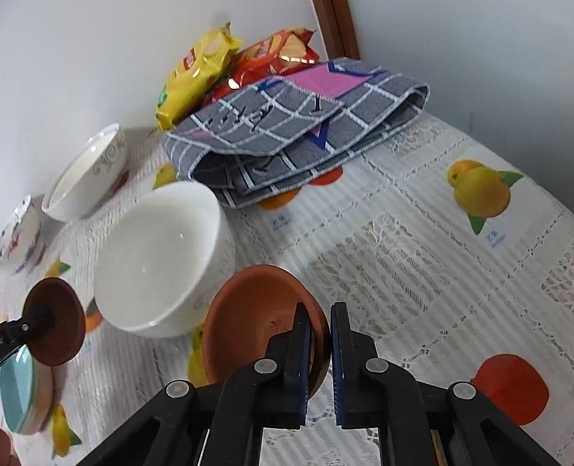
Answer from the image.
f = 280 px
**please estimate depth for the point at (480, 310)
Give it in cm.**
14.1 cm

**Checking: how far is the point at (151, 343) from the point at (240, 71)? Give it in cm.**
37.0 cm

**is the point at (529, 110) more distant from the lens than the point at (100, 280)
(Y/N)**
Y

